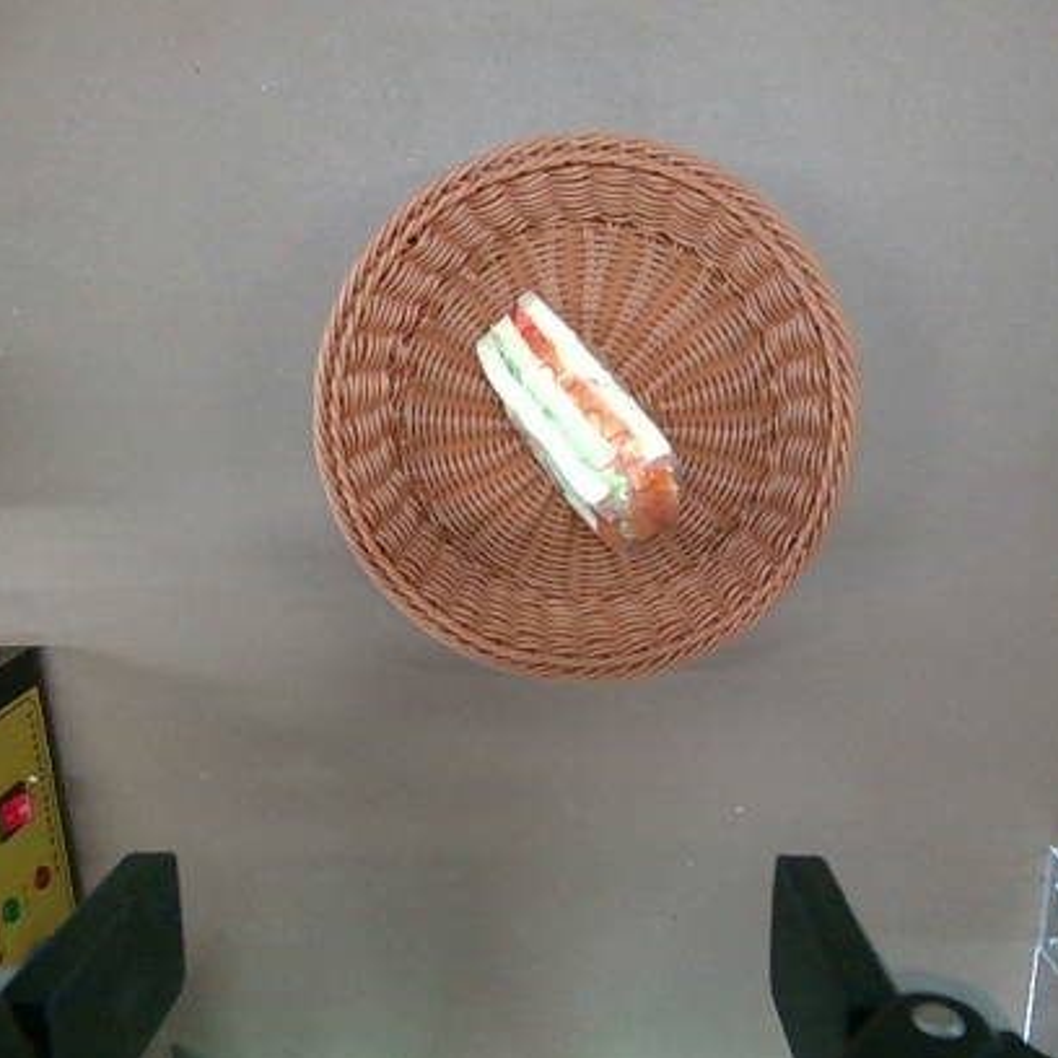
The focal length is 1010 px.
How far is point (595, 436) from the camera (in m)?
0.482
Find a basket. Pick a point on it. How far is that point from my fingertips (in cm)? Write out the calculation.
Where the fingertips would meet: at (484, 870), depth ≈ 16.3 cm
Basket: at (659, 255), depth ≈ 56.3 cm
Ahead = object depth − fingertip depth = 56.3 − 16.3 = 40.0 cm
Right of the fingertips ≈ 6.8 cm
Down from the fingertips ≈ -21.6 cm
Straight-line distance = √(ahead² + right² + down²) = √(40.0² + 6.8² + (-21.6)²) = 46.0 cm
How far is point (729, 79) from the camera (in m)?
0.550
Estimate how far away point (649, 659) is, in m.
0.572
